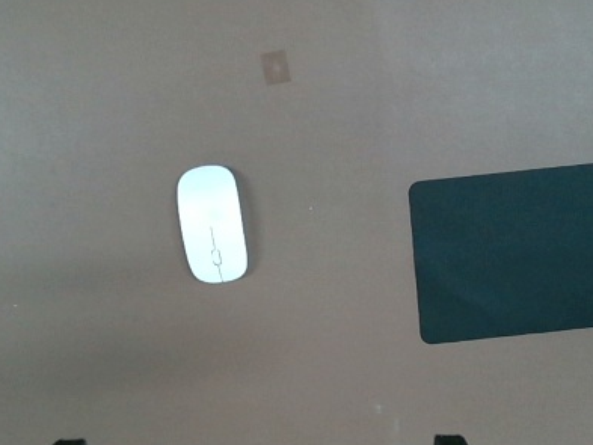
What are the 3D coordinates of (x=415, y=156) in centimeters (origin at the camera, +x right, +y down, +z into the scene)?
(11.3, -6.3, 55.6)

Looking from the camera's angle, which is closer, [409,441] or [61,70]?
[61,70]

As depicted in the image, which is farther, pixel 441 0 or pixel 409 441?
pixel 409 441

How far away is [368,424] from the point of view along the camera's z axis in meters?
0.590

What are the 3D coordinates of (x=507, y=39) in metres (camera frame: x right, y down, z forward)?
(0.196, -0.170, 0.542)

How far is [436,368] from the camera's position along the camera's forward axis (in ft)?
1.909

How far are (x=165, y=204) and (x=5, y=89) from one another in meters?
0.185

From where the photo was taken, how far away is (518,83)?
547 mm

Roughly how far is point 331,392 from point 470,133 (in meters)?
0.289

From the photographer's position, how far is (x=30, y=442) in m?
0.597

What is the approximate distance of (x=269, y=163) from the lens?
0.559 meters

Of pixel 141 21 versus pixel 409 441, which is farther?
pixel 409 441

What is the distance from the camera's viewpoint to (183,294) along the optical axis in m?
0.576

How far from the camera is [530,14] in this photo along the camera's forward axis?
539mm

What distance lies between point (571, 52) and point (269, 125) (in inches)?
11.44

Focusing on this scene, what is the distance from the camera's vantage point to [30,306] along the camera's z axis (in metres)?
0.579

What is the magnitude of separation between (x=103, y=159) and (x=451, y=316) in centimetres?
37.1

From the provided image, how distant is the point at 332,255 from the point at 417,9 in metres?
0.243

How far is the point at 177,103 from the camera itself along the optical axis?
1.814ft

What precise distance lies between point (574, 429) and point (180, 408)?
401 millimetres

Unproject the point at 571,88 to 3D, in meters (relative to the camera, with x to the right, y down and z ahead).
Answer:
(0.258, -0.126, 0.546)
